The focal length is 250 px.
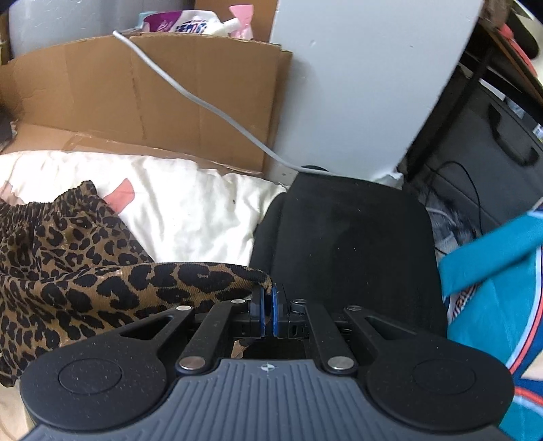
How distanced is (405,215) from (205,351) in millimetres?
350

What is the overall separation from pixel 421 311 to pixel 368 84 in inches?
11.48

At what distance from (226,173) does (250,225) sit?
102 mm

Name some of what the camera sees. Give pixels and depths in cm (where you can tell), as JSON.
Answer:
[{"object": "grey cable", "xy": [202, 102]}, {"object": "folded black garment", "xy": [345, 237], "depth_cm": 29.2}, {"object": "handle", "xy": [502, 142]}]

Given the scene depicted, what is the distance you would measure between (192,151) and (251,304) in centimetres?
35.8

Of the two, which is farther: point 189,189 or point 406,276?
point 189,189

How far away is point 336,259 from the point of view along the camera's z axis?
27.5 centimetres

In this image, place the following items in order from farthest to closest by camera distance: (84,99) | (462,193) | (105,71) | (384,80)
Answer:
(462,193) > (84,99) > (105,71) > (384,80)

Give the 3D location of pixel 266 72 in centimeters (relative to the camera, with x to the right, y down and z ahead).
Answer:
(-0.4, -18.6, 25.9)

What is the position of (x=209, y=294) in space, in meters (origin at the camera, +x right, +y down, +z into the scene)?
(-0.035, 0.039, 0.142)

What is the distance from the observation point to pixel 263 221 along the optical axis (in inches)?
12.43

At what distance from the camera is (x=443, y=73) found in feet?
0.713

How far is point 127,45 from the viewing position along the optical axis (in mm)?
239

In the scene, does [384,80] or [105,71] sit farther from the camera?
[105,71]

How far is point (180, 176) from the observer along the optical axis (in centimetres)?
34.1

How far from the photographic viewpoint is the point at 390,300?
25.8 cm

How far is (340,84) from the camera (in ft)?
0.892

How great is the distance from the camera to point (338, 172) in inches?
15.03
